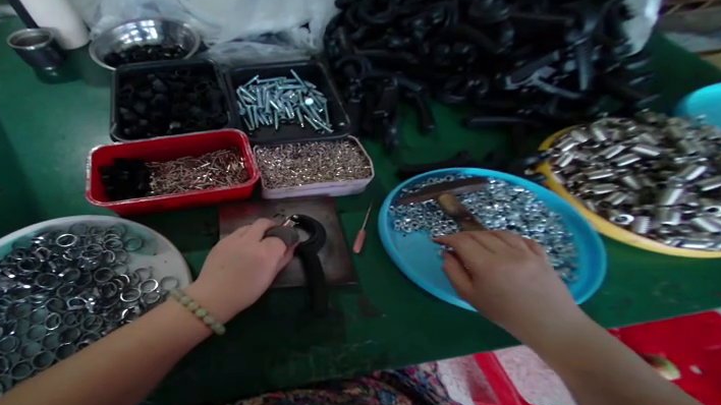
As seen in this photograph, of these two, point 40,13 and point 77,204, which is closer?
point 77,204

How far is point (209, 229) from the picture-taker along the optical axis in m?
0.36

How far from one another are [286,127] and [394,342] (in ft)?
1.38

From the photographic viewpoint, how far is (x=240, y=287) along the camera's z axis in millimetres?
254

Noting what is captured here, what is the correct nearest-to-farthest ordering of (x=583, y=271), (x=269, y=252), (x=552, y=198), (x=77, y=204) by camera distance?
(x=269, y=252), (x=77, y=204), (x=583, y=271), (x=552, y=198)

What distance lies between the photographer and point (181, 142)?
1.188ft

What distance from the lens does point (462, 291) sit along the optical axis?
328 millimetres

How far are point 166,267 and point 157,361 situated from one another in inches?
5.95

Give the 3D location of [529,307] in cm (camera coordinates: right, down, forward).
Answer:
(12.6, 11.2, 29.7)

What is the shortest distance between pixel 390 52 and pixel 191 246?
525 millimetres

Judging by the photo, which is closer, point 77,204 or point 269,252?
point 269,252

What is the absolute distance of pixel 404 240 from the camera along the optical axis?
42.5cm

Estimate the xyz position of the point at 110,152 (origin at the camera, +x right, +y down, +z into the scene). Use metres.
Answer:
(-0.306, -0.089, 0.325)

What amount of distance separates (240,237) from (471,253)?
0.21 meters

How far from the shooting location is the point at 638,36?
0.68 meters

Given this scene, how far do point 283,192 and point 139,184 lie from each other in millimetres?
190

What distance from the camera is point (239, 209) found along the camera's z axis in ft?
1.22

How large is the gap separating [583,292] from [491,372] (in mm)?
747

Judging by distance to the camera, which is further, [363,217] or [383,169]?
[383,169]

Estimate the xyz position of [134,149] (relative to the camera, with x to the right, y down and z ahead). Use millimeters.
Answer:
(-281, -95, 340)

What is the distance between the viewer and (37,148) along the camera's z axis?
1.185ft

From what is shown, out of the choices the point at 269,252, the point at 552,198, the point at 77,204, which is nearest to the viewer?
the point at 269,252

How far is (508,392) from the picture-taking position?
0.97 metres
